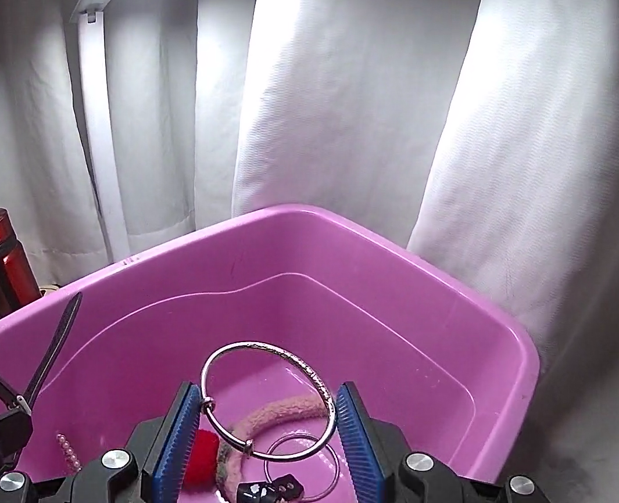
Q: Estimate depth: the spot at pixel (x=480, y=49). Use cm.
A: 18.4 centimetres.
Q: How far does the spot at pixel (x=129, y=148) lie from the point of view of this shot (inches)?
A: 16.0 inches.
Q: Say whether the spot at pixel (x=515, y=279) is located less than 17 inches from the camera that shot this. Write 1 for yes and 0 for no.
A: 1
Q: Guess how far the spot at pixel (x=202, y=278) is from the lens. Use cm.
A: 27.7 centimetres.
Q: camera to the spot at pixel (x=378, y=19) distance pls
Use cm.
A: 23.9 centimetres.
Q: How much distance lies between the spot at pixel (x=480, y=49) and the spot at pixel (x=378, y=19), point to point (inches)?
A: 3.6 inches.
